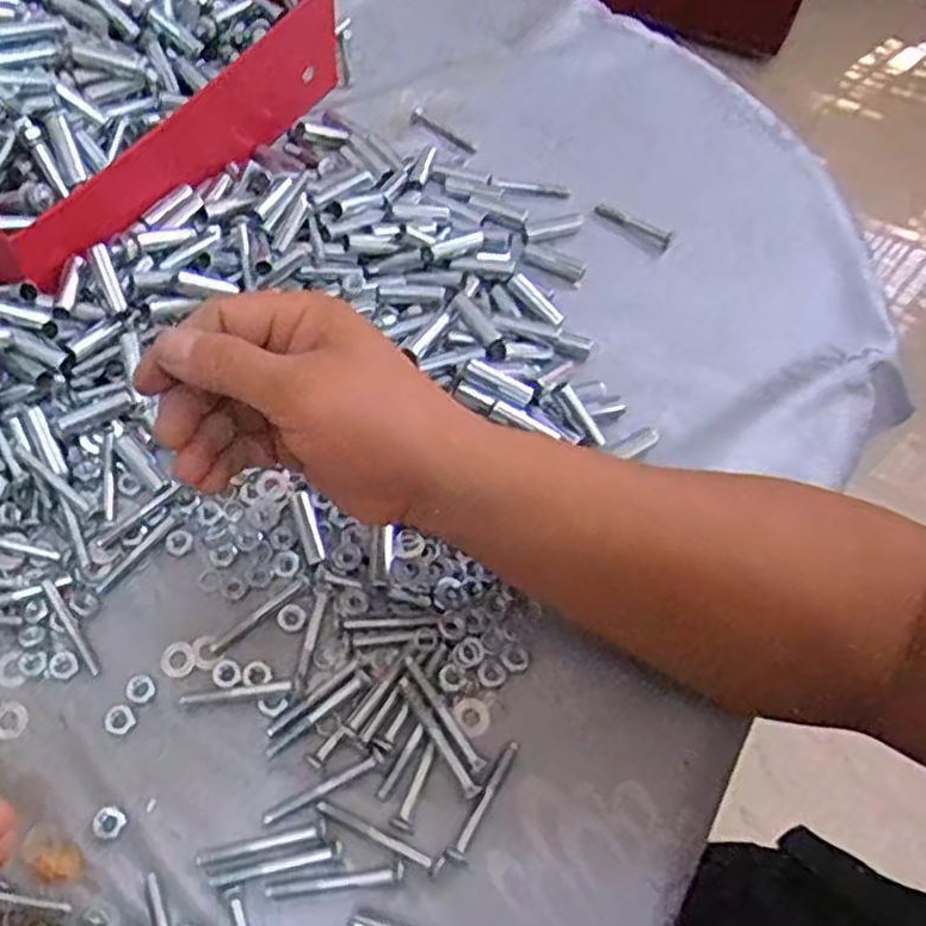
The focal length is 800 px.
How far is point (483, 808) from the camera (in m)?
0.337
